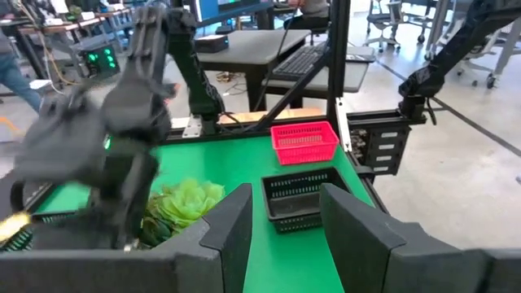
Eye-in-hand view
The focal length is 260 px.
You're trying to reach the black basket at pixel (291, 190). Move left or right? Right
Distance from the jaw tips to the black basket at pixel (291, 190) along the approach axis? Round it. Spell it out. Thirty-nine centimetres
